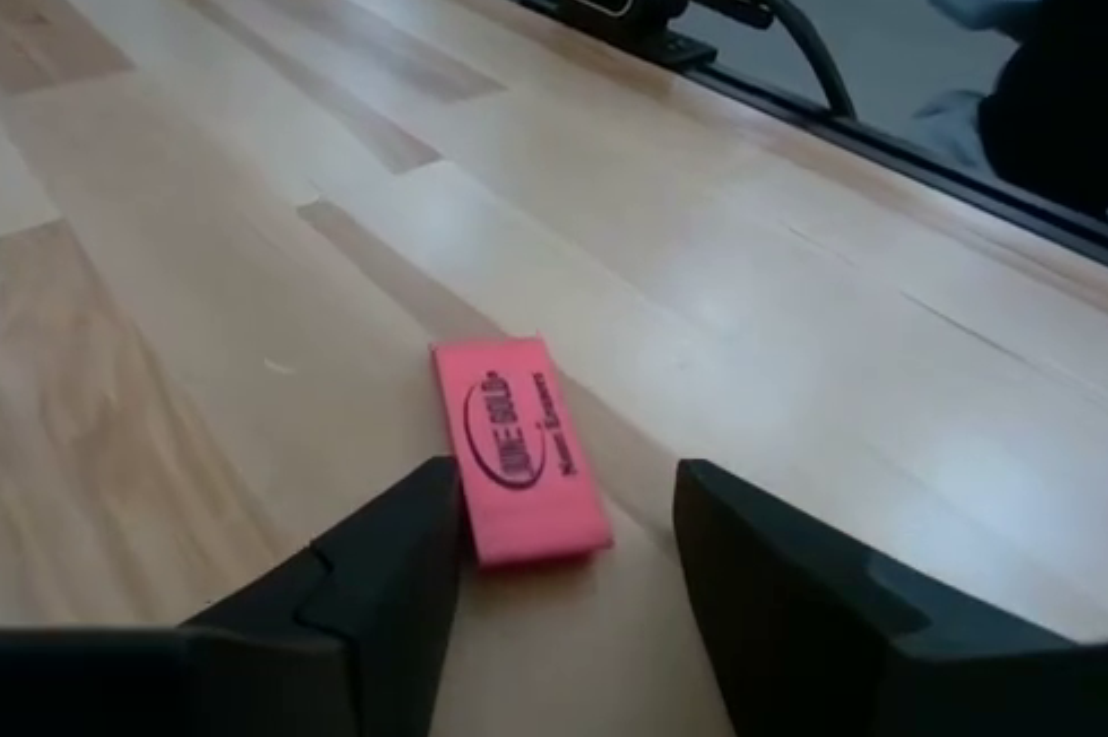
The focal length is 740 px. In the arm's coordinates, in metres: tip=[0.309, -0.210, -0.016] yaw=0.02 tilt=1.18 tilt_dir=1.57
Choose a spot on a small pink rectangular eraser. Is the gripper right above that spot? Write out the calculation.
Small pink rectangular eraser: pixel (518, 448)
Going straight down, the gripper lands at: (572, 494)
Error right in the image ≈ -0.008 m
Error up in the image ≈ 0.007 m
Image right, in the arm's axes = (cos(yaw), sin(yaw)) = (cos(0.02), sin(0.02)) = (1.000, 0.020)
Image up, in the arm's axes = (-sin(yaw), cos(yaw)) = (-0.020, 1.000)
Move = error right · image right + error up · image up = -0.008 · (1.000, 0.020) + 0.007 · (-0.020, 1.000) = (-0.008, 0.007) m
Goal = tip + move = (0.309, -0.210) + (-0.008, 0.007) = (0.301, -0.203) m
Distance to move = √((-0.008)² + 0.007²) = 0.011 m
Lined up (within 0.02 m)? 0.011 < 0.02, so yes
